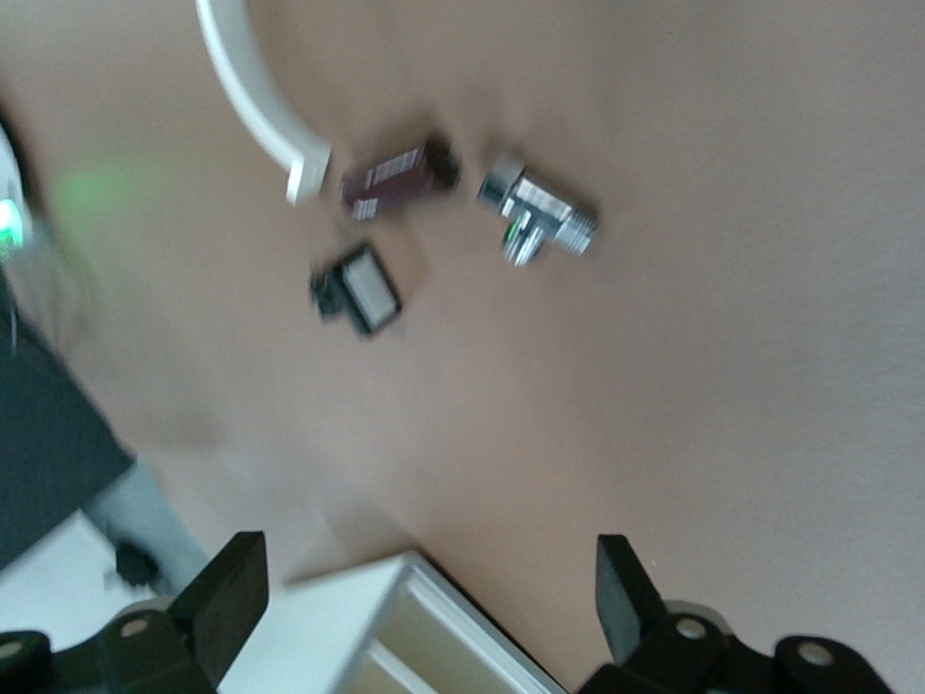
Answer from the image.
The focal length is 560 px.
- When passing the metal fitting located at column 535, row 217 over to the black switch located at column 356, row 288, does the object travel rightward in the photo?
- no
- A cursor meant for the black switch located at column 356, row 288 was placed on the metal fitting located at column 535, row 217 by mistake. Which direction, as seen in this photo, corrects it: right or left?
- left
